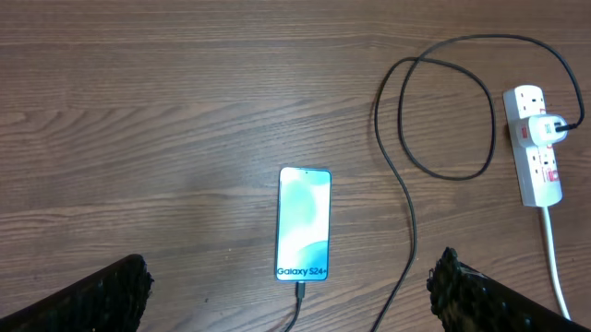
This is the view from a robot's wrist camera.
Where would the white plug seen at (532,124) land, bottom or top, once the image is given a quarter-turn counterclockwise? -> top
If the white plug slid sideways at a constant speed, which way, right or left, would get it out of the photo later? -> left
